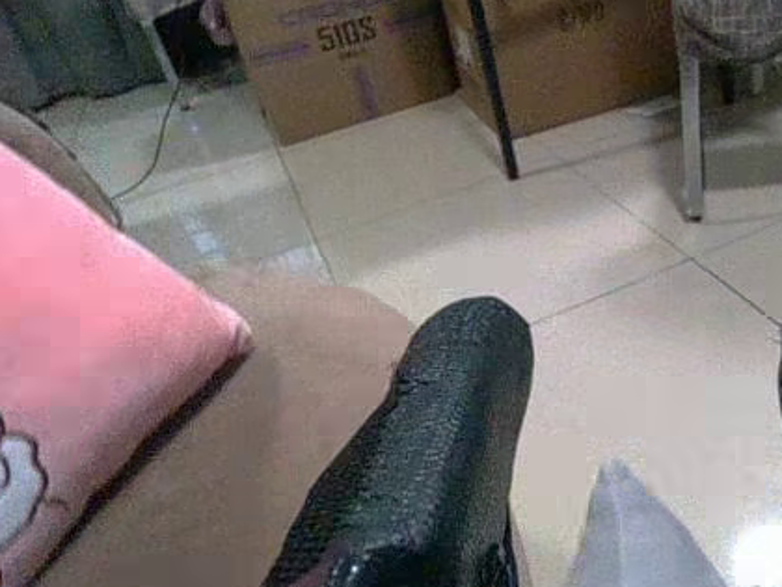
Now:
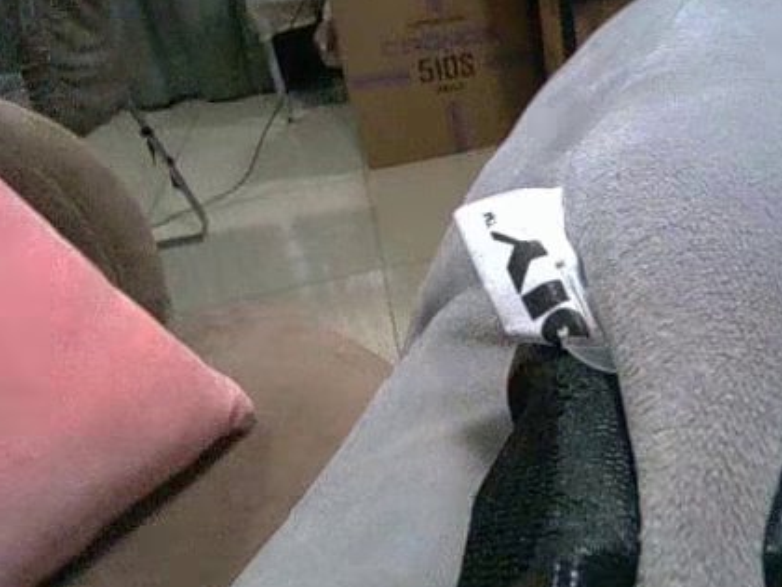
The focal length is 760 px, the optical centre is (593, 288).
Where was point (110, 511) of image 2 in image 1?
[147, 426]
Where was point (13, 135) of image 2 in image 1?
out of view
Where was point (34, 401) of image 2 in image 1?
[66, 326]
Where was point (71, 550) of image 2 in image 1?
[119, 462]
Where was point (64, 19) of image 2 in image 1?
out of view
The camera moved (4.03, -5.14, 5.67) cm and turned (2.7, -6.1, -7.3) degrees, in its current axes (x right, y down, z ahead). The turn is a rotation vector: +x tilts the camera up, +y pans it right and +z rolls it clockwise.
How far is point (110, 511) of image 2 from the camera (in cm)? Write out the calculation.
Match in image 1: (147, 426)
Lens distortion: small
Corrected for the turn = (147, 426) rotated by (-2.7, 6.1, 7.3) degrees = (232, 404)
Disparity in x = 232 - 110 = 122 px
Pixels from centre = 232 - 593 = -361 px
Depth = (focal length * move right - pixels from centre * move ahead) / disparity = (760 * 4.03 - (-361) * 5.67) / 122 = (3062.8 - (-2046.87)) / 122 = 5109.67 / 122 = 41.9 cm
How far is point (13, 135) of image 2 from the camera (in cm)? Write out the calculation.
Match in image 1: out of view, so can't triangulate
Depth ≈ 62.5 cm
